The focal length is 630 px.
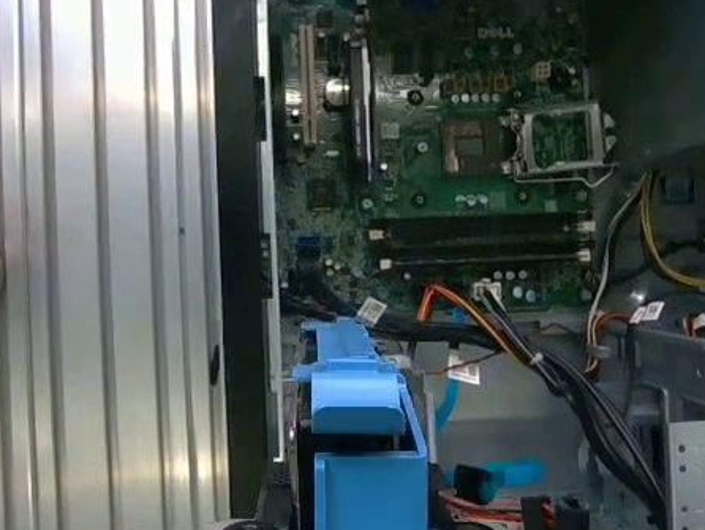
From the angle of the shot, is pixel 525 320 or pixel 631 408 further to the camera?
pixel 525 320

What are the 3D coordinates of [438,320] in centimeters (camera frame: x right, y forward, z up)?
(5.7, 42.5, -3.7)

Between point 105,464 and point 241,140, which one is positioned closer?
point 241,140

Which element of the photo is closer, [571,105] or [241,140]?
[241,140]

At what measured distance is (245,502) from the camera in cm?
29.2

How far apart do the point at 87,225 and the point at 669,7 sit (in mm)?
411

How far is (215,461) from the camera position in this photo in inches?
18.42

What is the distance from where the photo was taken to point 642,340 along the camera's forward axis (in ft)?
1.311

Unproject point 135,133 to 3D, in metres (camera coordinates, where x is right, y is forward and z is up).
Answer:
(-0.165, 0.462, 0.099)

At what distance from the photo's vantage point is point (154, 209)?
46.6 cm

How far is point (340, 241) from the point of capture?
45.3cm

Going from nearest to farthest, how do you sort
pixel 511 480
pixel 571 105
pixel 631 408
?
pixel 511 480 → pixel 631 408 → pixel 571 105

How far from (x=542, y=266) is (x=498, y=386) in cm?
9.3

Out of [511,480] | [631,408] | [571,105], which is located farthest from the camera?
[571,105]

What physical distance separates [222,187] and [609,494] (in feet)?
1.153

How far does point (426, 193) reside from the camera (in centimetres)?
45.9

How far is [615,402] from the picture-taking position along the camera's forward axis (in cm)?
42.2

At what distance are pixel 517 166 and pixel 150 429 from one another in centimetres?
33.2

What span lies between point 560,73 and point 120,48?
0.327 m

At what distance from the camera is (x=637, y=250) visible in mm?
472

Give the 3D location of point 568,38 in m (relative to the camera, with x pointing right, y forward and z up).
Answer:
(0.158, 0.466, 0.166)

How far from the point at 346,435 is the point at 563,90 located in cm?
41.0

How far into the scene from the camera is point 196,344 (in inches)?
18.30
